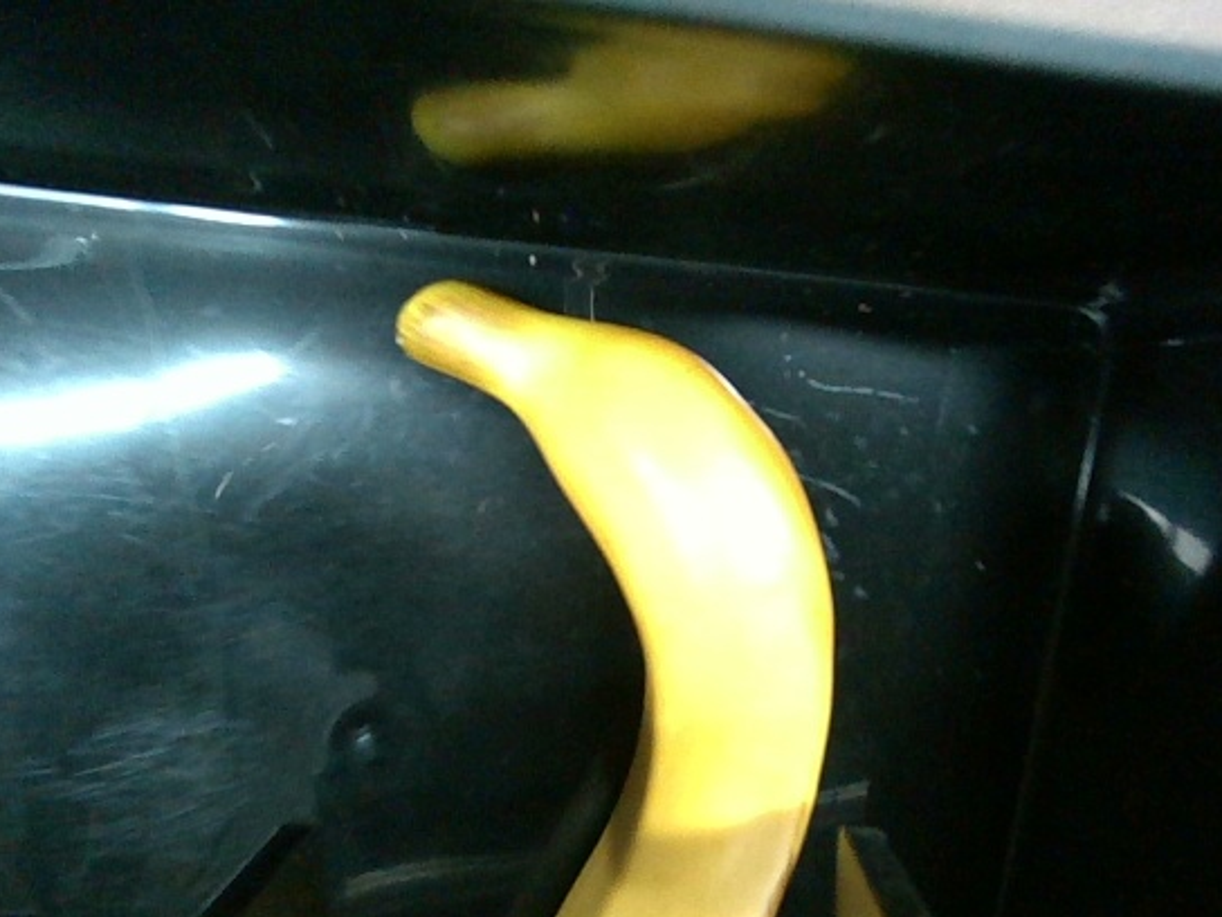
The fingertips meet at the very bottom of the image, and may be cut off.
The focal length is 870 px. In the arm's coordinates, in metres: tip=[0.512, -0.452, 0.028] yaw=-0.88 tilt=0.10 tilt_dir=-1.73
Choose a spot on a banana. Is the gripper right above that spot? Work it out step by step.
Banana: pixel (686, 493)
Going straight down, the gripper lands at: (581, 851)
Gap right in the image ≈ 0.020 m
Gap up in the image ≈ 0.073 m
Image right, in the arm's axes = (cos(yaw), sin(yaw)) = (cos(-0.88), sin(-0.88)) = (0.637, -0.771)
Image up, in the arm's axes = (-sin(yaw), cos(yaw)) = (0.771, 0.637)
Move = gap right * image right + gap up * image up = 0.020 * (0.637, -0.771) + 0.073 * (0.771, 0.637) = (0.069, 0.031) m
New position = tip + move = (0.512, -0.452) + (0.069, 0.031) = (0.581, -0.421) m
Length of the move = sqrt(0.069^2 + 0.031^2) = 0.076 m
Lined up (within 0.02 m)? 0.076 >= 0.02, so no
